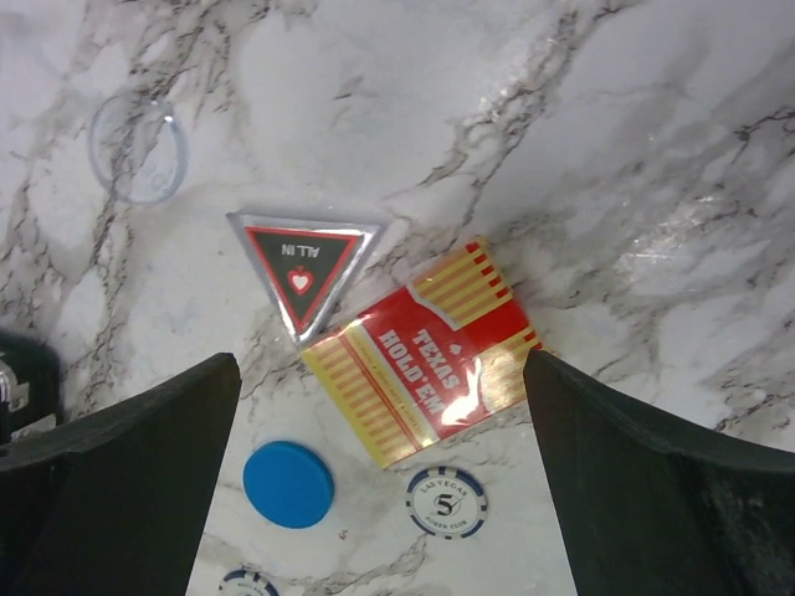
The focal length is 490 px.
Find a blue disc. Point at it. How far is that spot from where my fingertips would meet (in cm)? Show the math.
Where the fingertips would meet: pixel (380, 365), depth ≈ 14.9 cm
Blue disc: pixel (288, 484), depth ≈ 25.5 cm
Ahead = object depth - fingertip depth = 25.5 - 14.9 = 10.6 cm
Right of the fingertips ≈ -5.3 cm
Down from the fingertips ≈ 7.7 cm
Distance = √(ahead² + right² + down²) = √(10.6² + (-5.3)² + 7.7²) = 14.1 cm
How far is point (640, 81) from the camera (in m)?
0.176
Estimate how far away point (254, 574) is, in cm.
28.2
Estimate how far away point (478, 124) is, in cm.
19.3
